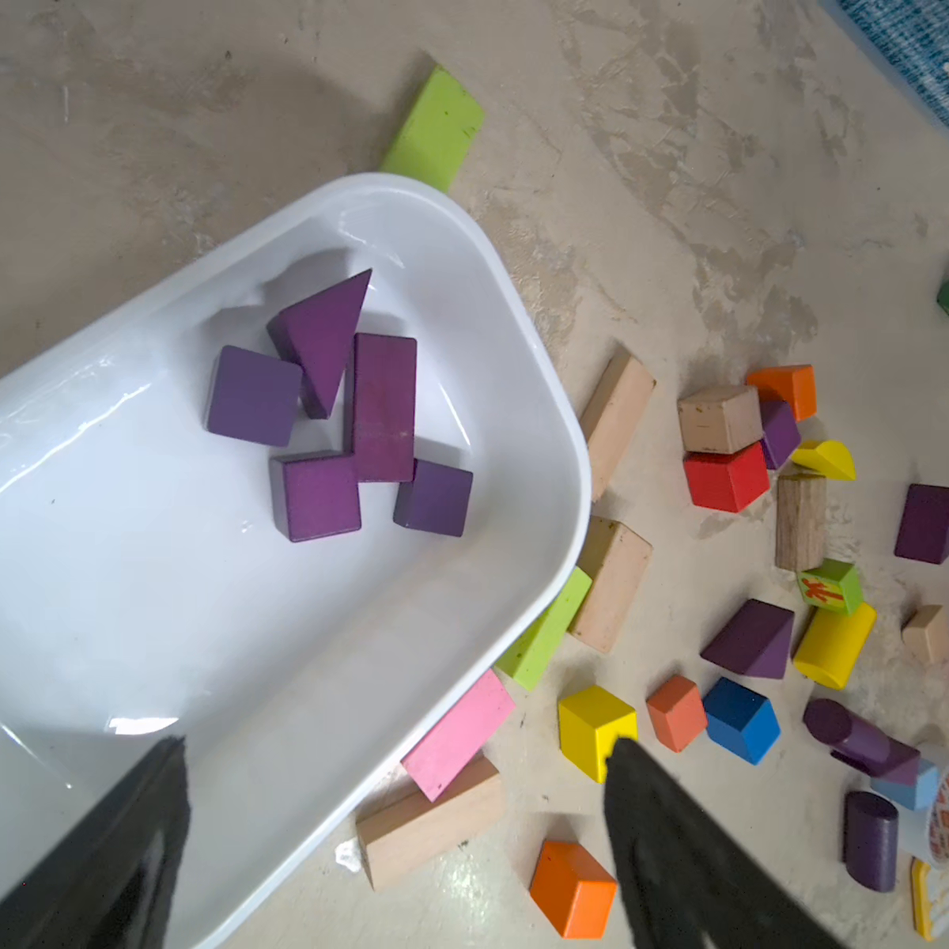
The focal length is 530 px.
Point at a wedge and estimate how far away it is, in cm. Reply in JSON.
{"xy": [750, 641], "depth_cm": 33.1}
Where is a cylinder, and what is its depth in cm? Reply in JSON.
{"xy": [870, 839], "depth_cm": 40.5}
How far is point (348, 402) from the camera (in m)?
0.227
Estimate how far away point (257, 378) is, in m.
0.188
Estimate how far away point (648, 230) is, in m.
0.292
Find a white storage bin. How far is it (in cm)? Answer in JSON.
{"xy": [35, 591], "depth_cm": 19.3}
